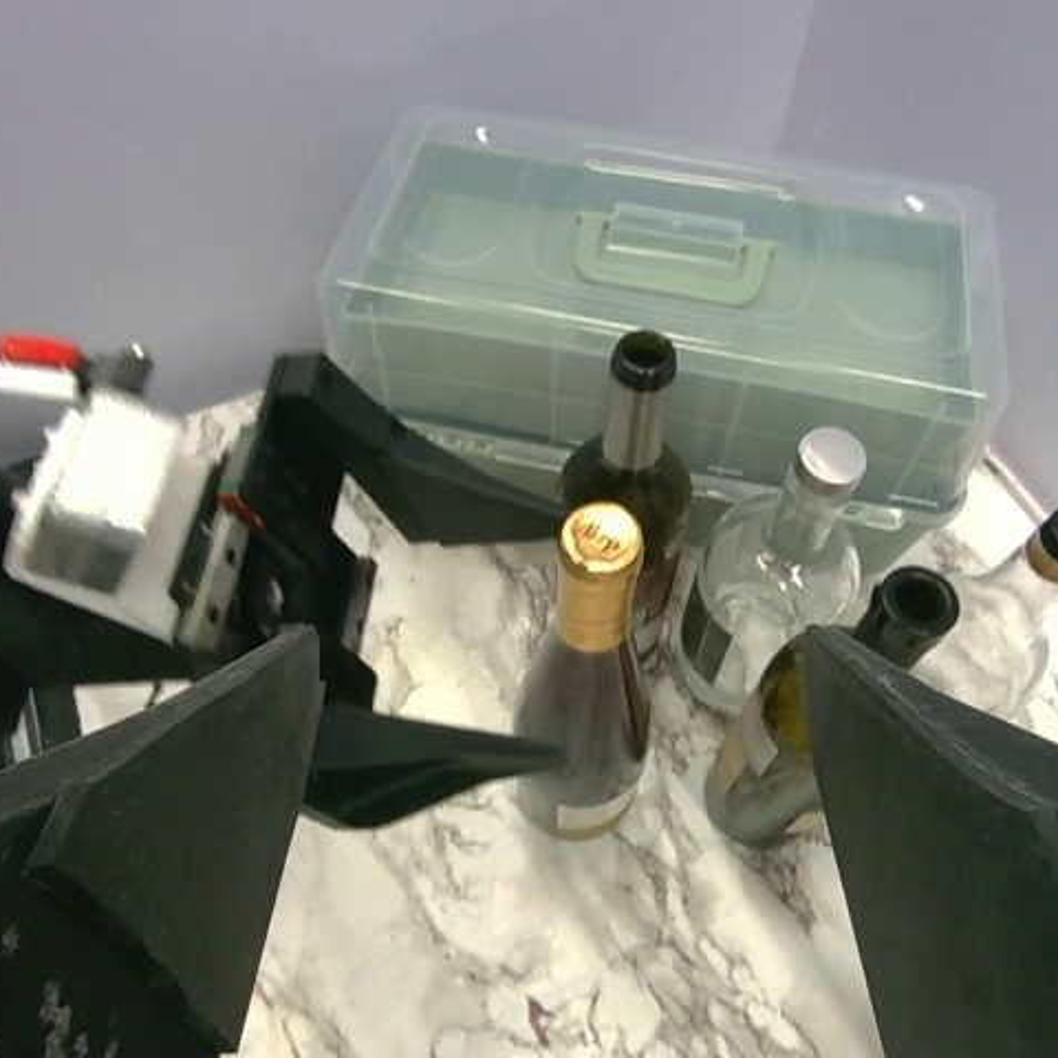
If you pan a magnifier downward starting at the photo's top edge, which of the silver cap at 832,461 or the wine bottle at 587,704 does it pass over first?
the silver cap
Suppose the photo is turned upside down. Does the wine bottle at 587,704 end up nearer the bottom than the silver cap at 832,461?
no
A person faces the camera. To push the silver cap at 832,461 toward the wine bottle at 587,704, which way should they slide it, their right or left?
right
In image pixel coordinates, with x growing rightward, does the silver cap at 832,461 have a larger x value than the wine bottle at 587,704?
yes
